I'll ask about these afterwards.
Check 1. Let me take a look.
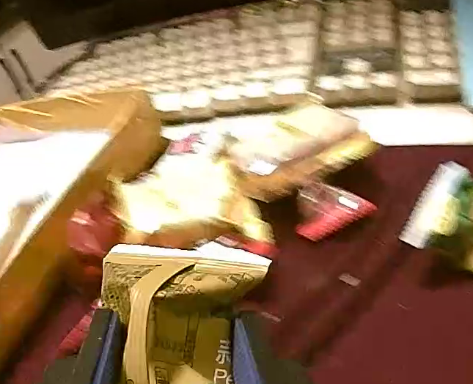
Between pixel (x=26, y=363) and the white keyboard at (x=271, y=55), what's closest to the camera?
pixel (x=26, y=363)
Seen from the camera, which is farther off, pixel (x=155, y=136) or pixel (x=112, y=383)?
pixel (x=155, y=136)
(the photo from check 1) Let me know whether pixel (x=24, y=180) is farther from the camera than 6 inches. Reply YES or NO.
YES
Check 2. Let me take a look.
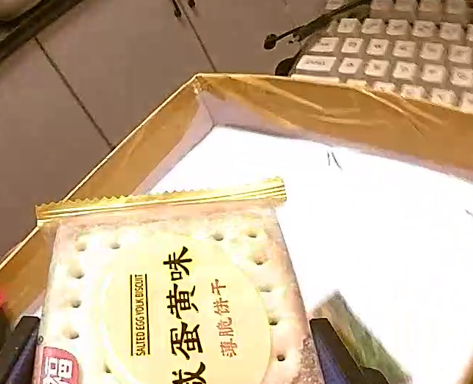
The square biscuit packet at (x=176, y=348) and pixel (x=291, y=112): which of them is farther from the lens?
pixel (x=291, y=112)
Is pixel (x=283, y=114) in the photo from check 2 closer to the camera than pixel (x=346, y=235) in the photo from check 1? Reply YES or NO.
NO
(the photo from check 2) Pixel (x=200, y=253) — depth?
~4.6 inches
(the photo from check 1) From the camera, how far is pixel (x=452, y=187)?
~7.7 inches
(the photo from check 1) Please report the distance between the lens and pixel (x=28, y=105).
~16.0 inches
